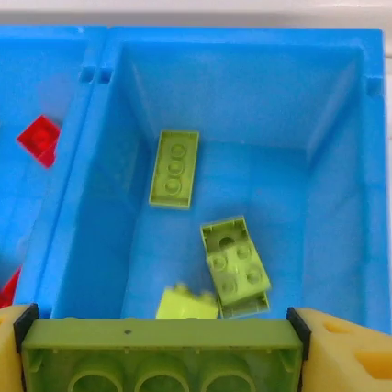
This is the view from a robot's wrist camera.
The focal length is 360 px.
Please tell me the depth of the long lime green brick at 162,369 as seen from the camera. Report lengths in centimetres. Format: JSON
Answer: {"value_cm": 7.6}
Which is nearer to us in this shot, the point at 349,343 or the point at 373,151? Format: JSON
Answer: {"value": "point at 349,343"}
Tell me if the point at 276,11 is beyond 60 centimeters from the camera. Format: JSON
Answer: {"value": false}
